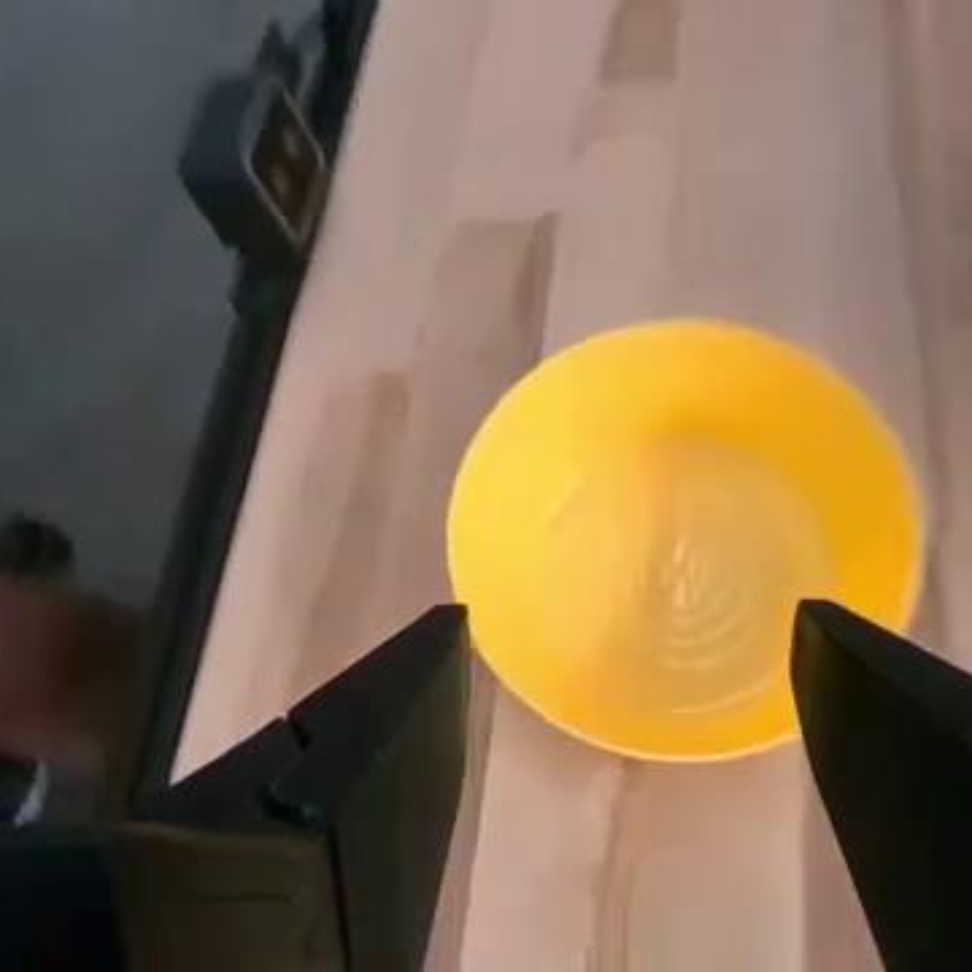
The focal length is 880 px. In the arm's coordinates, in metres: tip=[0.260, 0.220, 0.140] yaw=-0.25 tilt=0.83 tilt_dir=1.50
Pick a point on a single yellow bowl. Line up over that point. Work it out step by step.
Single yellow bowl: pixel (684, 544)
Spot straight below the gripper: (696, 790)
Gap right in the image ≈ 0.001 m
Gap up in the image ≈ 0.072 m
Image right, in the arm's axes = (cos(yaw), sin(yaw)) = (cos(-0.25), sin(-0.25)) = (0.969, -0.247)
Image up, in the arm's axes = (-sin(yaw), cos(yaw)) = (0.247, 0.969)
Move = gap right * image right + gap up * image up = 0.001 * (0.969, -0.247) + 0.072 * (0.247, 0.969) = (0.019, 0.070) m
Goal = tip + move = (0.260, 0.220) + (0.019, 0.070) = (0.279, 0.290) m
Distance to move = sqrt(0.019^2 + 0.070^2) = 0.073 m
Lined up already (within 0.02 m)? 0.073 >= 0.02, so no
